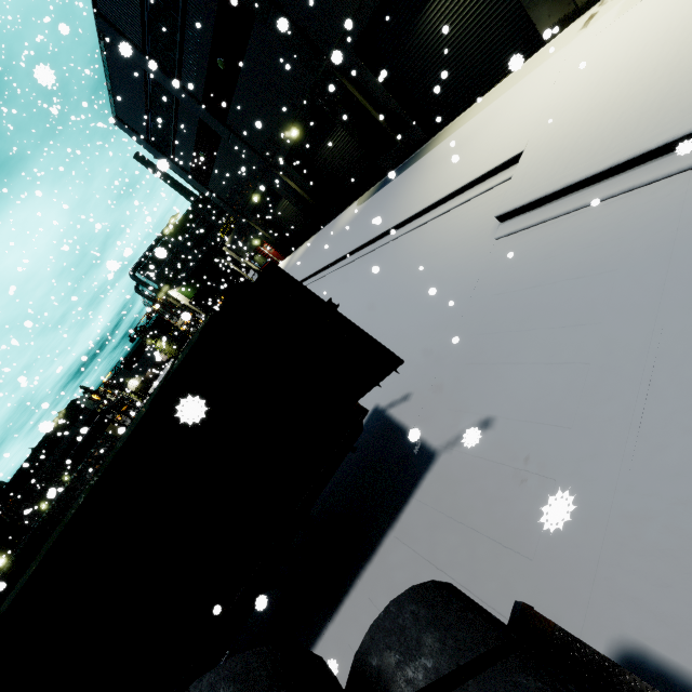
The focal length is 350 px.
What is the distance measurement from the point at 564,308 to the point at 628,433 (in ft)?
6.44

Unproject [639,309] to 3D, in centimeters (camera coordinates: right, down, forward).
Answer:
(332, -41, 392)

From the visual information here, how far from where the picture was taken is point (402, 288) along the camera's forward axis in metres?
9.12

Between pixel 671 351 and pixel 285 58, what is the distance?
17.2m

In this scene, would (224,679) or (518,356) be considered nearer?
(224,679)

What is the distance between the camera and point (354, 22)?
1203cm

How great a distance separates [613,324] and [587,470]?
1775 millimetres

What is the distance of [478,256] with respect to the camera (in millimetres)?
7125

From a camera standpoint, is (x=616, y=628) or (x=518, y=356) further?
(x=518, y=356)

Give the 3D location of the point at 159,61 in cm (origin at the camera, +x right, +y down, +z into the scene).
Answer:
(-964, -1473, 1789)

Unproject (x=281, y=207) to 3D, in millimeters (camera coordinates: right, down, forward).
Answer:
(-4605, -9945, 24766)

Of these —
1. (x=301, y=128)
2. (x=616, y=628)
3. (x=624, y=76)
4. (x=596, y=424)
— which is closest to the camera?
(x=616, y=628)

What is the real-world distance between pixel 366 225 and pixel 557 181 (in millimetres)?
9556

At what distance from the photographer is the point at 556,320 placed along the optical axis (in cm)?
473

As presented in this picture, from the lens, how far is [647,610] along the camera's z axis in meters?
2.61

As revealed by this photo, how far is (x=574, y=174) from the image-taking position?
5684 millimetres

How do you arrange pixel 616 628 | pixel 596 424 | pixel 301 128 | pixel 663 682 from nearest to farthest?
pixel 663 682 < pixel 616 628 < pixel 596 424 < pixel 301 128

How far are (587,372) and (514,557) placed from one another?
7.17 feet

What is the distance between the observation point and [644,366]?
3559 mm

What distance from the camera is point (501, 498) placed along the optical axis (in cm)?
395

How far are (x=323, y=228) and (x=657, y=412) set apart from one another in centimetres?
2215

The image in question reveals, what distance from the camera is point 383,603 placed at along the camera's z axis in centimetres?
438

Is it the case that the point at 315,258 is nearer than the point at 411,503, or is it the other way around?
the point at 411,503
